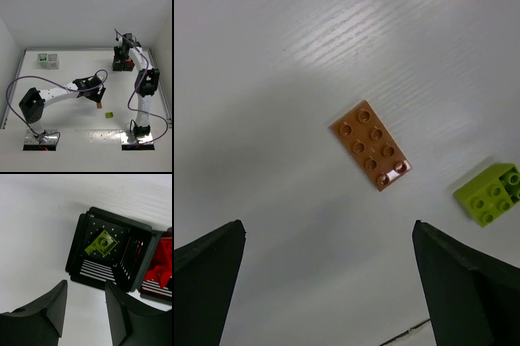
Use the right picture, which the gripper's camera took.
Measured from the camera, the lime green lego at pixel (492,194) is 236mm away.
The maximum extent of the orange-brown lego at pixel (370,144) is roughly 63mm.
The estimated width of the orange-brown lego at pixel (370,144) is 32mm.
